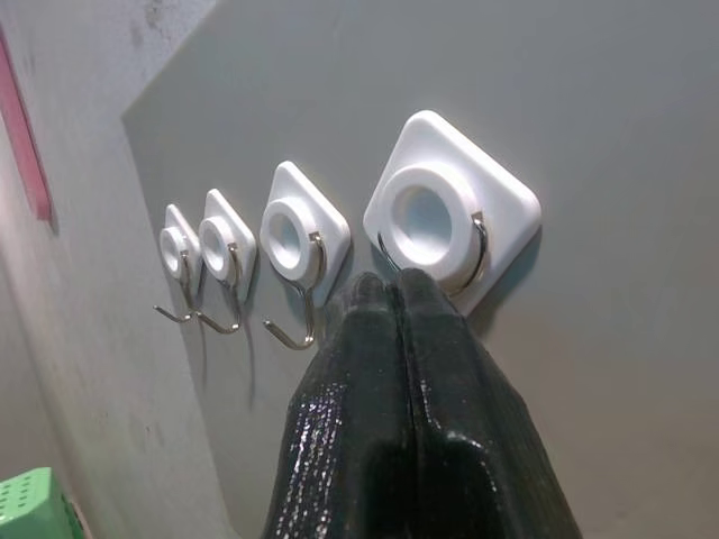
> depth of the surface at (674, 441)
8.6 cm
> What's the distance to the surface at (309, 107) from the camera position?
14.4 cm
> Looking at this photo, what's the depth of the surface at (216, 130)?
19.6 cm
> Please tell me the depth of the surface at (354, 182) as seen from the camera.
13.8 cm
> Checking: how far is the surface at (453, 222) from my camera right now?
10.4 cm
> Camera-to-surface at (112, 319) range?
47.0 cm
